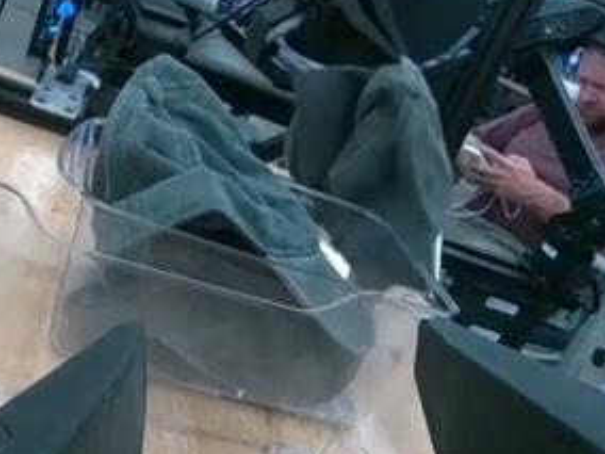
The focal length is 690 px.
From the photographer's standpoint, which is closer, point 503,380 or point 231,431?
point 503,380

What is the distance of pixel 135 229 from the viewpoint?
0.349m

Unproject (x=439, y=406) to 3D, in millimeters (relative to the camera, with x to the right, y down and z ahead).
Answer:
(19, 25, 100)

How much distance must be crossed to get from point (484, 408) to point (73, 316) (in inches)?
12.80

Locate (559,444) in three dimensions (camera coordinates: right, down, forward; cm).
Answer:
(2.5, 2.2, 7.3)

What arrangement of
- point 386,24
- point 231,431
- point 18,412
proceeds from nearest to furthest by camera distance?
point 18,412 < point 231,431 < point 386,24

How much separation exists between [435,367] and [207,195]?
265 millimetres

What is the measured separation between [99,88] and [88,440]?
68.7 cm

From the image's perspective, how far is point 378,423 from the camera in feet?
1.555

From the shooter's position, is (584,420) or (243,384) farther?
(243,384)

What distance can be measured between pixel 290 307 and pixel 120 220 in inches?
4.11

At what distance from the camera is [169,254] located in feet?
1.187

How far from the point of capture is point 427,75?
79.9cm

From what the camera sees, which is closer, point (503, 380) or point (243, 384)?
point (503, 380)

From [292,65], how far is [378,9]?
0.264 ft

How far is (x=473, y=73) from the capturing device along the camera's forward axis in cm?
76.8

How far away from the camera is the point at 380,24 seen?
56.9 cm

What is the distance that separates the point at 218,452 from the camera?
1.225ft

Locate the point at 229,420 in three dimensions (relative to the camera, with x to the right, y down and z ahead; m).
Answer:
(-0.044, 0.114, 0.402)

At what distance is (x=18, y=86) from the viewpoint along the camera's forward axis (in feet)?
2.427

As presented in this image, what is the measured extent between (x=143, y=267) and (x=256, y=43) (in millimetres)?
249

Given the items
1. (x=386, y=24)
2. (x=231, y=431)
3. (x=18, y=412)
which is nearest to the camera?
(x=18, y=412)

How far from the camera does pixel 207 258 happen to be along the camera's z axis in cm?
36.4
